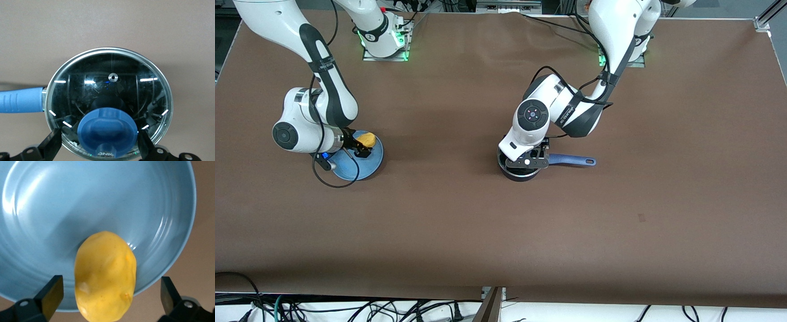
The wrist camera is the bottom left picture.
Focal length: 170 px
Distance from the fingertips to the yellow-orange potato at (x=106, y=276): 4 cm.
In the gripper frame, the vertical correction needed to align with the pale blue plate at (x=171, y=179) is 10 cm up.
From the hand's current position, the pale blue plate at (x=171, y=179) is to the right.
